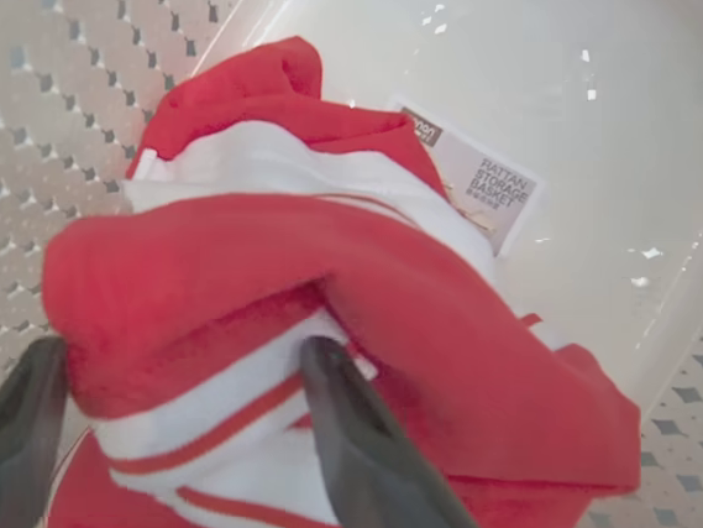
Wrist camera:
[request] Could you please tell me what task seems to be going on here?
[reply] A gripper seems to be handling a piece of fabric in a basket, either placing it there or picking it up.
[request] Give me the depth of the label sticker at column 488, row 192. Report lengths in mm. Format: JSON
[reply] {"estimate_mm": 228}
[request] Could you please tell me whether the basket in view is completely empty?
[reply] No, it isn't empty.
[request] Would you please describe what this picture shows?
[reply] Two dark, blurry gripper fingers are at a bundle of red and white striped fabric inside a pale plastic basket with holes in its sides and a printed label on the inside.
